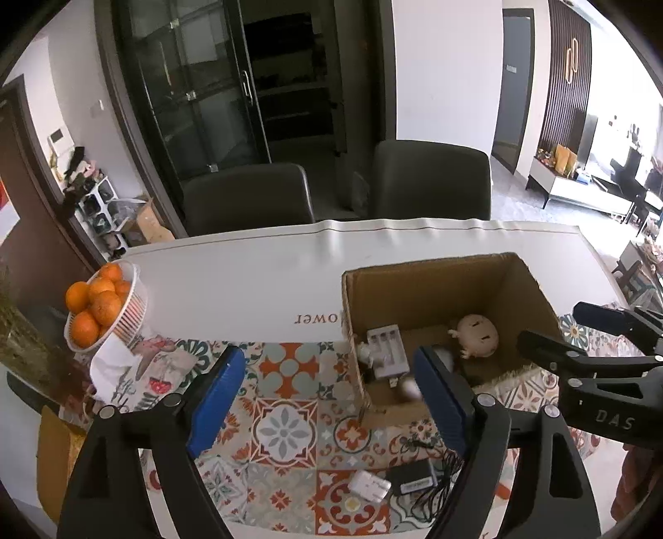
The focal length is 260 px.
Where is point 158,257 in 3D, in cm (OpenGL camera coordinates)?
(-45.7, 6.5, -57.5)

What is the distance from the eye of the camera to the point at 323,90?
7.832 feet

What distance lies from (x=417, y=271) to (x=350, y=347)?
0.118 m

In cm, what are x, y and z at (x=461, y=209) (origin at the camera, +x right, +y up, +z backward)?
(40.3, 22.0, -67.8)

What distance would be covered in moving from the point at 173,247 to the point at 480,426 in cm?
72.0

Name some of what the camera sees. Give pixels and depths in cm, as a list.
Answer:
- white plug (369,485): 21.4 cm
- open cardboard box (431,265): 27.1 cm
- black power adapter (414,477): 22.2 cm
- white battery charger (383,348): 34.3 cm

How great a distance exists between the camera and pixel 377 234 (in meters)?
0.538

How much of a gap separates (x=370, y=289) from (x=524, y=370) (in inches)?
7.61

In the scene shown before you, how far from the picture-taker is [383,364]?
1.074 ft

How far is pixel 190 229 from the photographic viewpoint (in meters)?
0.656

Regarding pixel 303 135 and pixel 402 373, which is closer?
pixel 402 373

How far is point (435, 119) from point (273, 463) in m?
1.467

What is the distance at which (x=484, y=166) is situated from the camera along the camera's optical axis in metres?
0.605

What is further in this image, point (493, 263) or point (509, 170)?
point (509, 170)

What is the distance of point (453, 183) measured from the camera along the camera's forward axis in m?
0.649

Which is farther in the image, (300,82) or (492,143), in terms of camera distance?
(300,82)

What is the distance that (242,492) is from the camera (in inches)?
9.56

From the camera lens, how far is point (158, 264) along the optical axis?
555 millimetres
